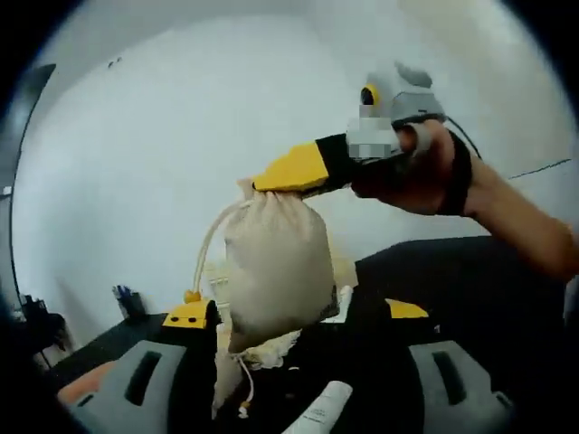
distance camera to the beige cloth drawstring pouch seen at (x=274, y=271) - 10.4 centimeters.
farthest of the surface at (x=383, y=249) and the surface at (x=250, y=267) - The surface at (x=383, y=249).
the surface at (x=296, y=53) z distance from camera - 76.0 centimeters.
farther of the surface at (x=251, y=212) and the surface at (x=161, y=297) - The surface at (x=161, y=297).
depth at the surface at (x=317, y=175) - 11.6 centimeters.
